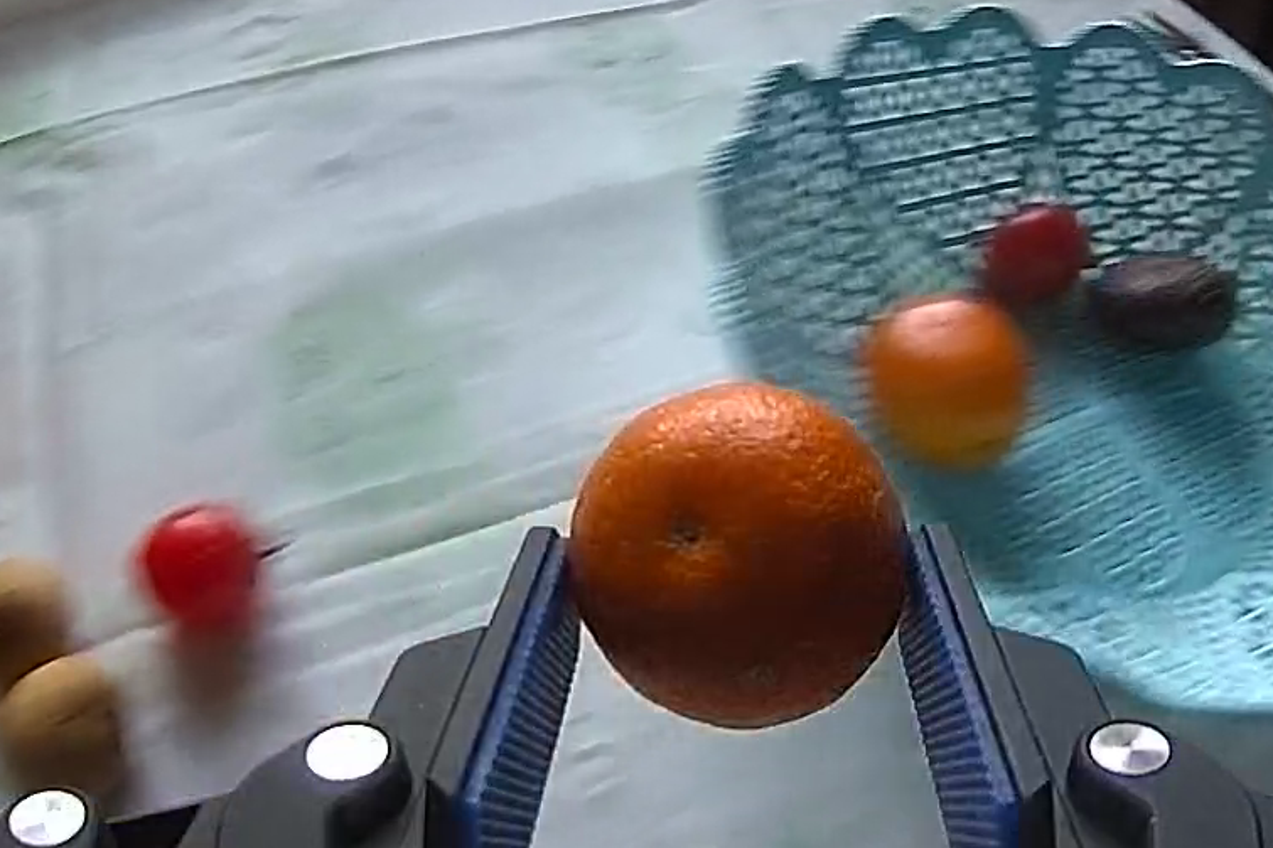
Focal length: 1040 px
**If a tool sweeps the dark brown wrinkled fruit at (1147,297) rightward in the camera image, does the dark brown wrinkled fruit at (1147,297) get closer to the orange at (734,526)?
Options: yes | no**
no

**Listing them left to right as the camera sees them, which should I name first, the dark brown wrinkled fruit at (1147,297) or the orange at (734,526)?
Options: the orange | the dark brown wrinkled fruit**
the orange

